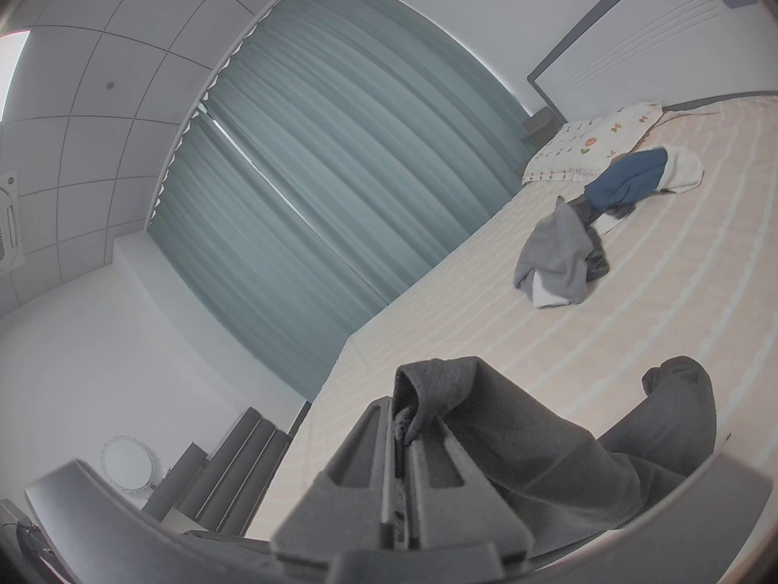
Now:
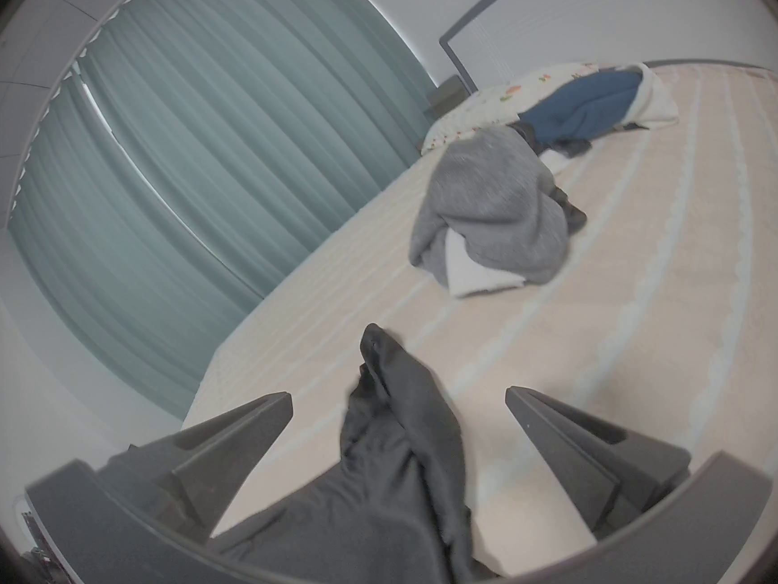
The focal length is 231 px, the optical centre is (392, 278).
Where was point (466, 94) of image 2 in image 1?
[557, 124]
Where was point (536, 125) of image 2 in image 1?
[593, 198]
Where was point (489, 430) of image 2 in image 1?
[541, 362]
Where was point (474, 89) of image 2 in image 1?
[564, 120]
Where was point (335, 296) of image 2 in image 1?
[463, 303]
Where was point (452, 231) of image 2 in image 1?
[536, 272]
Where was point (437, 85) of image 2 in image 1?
[530, 114]
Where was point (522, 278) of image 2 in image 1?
[567, 300]
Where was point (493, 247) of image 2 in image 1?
[552, 285]
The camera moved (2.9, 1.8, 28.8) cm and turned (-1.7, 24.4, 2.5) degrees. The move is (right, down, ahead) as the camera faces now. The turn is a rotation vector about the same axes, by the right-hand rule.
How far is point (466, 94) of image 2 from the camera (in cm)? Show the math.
Same point in image 1: (557, 124)
Lens distortion: too large to triangulate
Estimated depth ≈ 101.5 cm
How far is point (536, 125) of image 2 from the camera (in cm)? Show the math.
Same point in image 1: (593, 198)
Lens distortion: too large to triangulate
Estimated depth ≈ 29.2 cm
